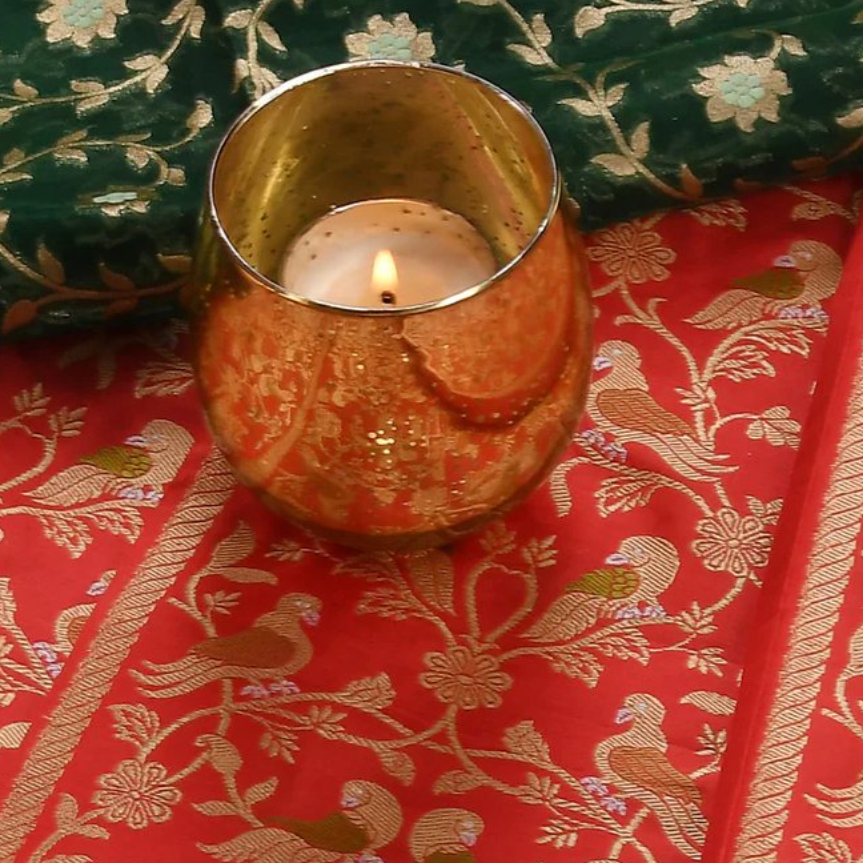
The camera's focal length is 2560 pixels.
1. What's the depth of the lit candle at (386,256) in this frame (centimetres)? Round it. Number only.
46
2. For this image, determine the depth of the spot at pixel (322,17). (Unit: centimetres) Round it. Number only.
55
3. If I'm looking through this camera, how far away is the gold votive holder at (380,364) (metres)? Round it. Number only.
0.43
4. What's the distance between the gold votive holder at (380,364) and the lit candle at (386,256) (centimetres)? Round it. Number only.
4
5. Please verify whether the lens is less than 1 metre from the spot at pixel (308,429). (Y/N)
Y
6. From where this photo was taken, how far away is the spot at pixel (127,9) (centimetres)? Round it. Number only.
55
